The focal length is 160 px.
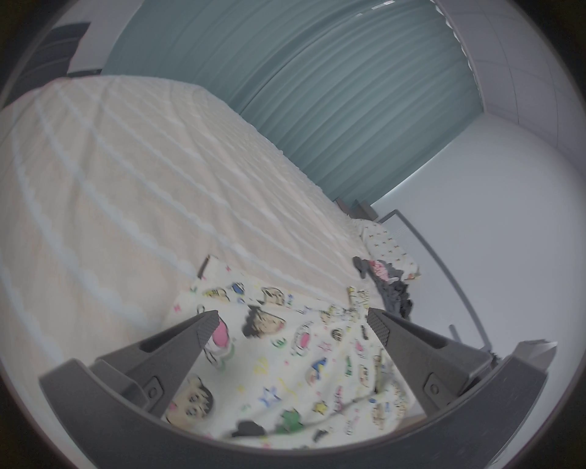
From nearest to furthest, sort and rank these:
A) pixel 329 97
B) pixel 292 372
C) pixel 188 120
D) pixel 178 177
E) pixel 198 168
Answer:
pixel 292 372
pixel 178 177
pixel 198 168
pixel 188 120
pixel 329 97

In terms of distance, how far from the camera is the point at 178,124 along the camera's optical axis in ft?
1.02

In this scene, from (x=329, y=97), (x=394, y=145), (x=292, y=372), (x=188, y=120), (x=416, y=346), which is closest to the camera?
(x=416, y=346)

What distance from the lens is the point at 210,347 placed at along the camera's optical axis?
126 millimetres

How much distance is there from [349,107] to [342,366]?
5.359ft

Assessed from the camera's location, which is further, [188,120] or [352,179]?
[352,179]

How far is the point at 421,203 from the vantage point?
1.30 m

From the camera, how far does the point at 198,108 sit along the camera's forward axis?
0.47 metres

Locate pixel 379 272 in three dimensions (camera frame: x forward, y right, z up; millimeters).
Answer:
(798, 487, -210)

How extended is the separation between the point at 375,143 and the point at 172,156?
166.4cm

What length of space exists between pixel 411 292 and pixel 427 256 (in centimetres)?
32.7

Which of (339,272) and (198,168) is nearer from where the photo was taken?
(198,168)

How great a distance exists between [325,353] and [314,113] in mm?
1518

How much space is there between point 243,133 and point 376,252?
3.735 feet

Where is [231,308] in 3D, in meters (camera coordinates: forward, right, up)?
(0.163, -0.068, -0.084)

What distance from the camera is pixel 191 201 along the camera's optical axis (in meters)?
0.23

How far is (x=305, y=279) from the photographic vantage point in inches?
13.26

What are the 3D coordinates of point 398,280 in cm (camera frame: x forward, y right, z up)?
(83.3, 65.2, -27.9)

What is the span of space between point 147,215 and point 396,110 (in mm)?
1848

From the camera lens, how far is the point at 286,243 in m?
0.37

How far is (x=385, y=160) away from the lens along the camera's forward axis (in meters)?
1.42

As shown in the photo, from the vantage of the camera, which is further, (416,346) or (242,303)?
(242,303)

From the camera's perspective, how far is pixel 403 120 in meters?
1.12
